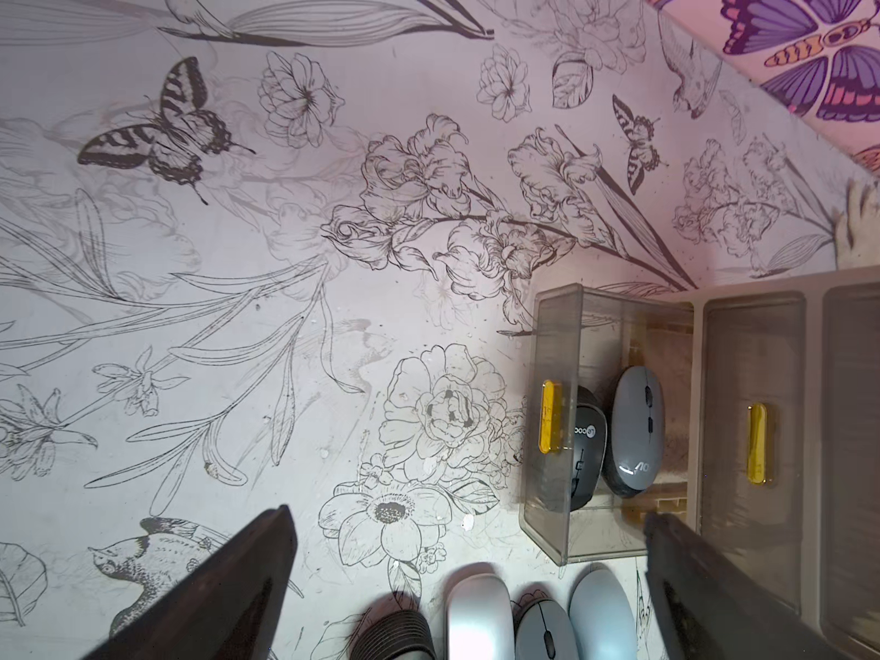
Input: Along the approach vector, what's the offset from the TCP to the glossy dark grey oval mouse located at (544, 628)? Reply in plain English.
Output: Counting only the direction the gripper points, the glossy dark grey oval mouse located at (544, 628) is ahead of the jaw tips by 10.3 cm.
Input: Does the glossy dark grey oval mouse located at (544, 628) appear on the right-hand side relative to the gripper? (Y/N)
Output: Y
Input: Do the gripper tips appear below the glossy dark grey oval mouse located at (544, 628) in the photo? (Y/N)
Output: N.
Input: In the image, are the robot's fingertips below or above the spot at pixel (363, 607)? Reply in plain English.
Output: The robot's fingertips appear above the spot at pixel (363, 607) in the image.
